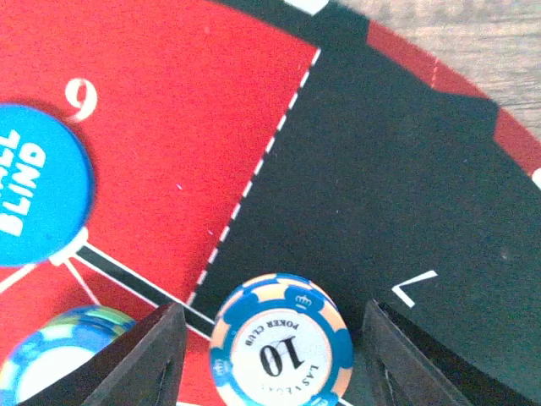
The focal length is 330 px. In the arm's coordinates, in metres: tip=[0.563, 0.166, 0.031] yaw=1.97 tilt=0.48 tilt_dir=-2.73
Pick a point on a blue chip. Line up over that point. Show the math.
Blue chip: at (46, 169)
Spot straight below the gripper: (274, 322)
Gap right in the picture ≈ -0.068 m
Gap up in the picture ≈ 0.044 m
Picture right, in the arm's axes = (cos(yaw), sin(yaw)) = (cos(1.97), sin(1.97)) = (-0.389, 0.921)
Picture up, in the arm's axes = (-sin(yaw), cos(yaw)) = (-0.921, -0.389)
Move = gap right * picture right + gap up * picture up = -0.068 * (-0.389, 0.921) + 0.044 * (-0.921, -0.389) = (-0.014, -0.080) m
New position = tip + move = (0.563, 0.166) + (-0.014, -0.080) = (0.549, 0.086) m
Distance to move = sqrt((-0.014)^2 + (-0.080)^2) = 0.081 m
Lined up before moving (within 0.02 m)? 0.081 >= 0.02, so no
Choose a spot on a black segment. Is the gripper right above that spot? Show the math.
Black segment: at (128, 279)
Spot straight below the gripper: (274, 322)
Gap right in the picture ≈ -0.045 m
Gap up in the picture ≈ 0.010 m
Picture right, in the arm's axes = (cos(yaw), sin(yaw)) = (cos(1.97), sin(1.97)) = (-0.389, 0.921)
Picture up, in the arm's axes = (-sin(yaw), cos(yaw)) = (-0.921, -0.389)
Move = gap right * picture right + gap up * picture up = -0.045 * (-0.389, 0.921) + 0.010 * (-0.921, -0.389) = (0.008, -0.045) m
New position = tip + move = (0.563, 0.166) + (0.008, -0.045) = (0.571, 0.121) m
Distance to move = sqrt(0.008^2 + (-0.045)^2) = 0.046 m
Lined up (within 0.02 m)? 0.046 >= 0.02, so no
